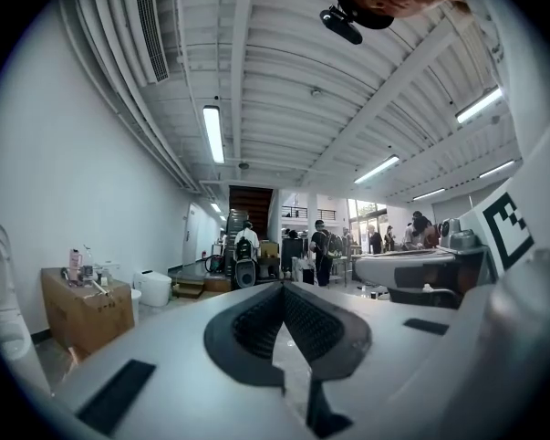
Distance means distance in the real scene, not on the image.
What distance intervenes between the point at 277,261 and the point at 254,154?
221.0 centimetres

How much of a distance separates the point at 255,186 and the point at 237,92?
7.931 feet

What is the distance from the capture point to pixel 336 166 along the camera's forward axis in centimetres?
284.3

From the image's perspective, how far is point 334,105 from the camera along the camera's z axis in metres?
1.41

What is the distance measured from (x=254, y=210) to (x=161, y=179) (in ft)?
8.93

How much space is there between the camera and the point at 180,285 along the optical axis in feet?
8.02

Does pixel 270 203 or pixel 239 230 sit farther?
pixel 270 203

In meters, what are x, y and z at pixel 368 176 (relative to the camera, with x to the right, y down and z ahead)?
(1.988, -0.924, 2.525)

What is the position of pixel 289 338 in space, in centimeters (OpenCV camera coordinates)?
(15.4, 135.3, 129.9)

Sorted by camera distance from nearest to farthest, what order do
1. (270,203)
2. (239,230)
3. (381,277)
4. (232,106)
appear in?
(381,277) < (232,106) < (239,230) < (270,203)

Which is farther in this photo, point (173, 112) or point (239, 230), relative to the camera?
point (239, 230)

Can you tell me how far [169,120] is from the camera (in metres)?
1.56

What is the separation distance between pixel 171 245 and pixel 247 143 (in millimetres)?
2951

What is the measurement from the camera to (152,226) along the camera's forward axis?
2198 mm

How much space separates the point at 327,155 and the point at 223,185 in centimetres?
272.8

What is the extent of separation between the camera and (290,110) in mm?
1564

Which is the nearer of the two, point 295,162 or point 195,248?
point 295,162

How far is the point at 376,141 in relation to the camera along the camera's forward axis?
1920 millimetres

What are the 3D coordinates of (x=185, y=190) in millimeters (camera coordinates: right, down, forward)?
(-2590, -842, 3572)

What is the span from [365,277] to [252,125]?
2.34 meters

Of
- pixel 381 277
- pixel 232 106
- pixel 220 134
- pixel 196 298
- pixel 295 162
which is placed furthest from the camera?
pixel 295 162

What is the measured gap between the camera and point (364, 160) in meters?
2.49

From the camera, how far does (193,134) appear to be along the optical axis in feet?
6.39
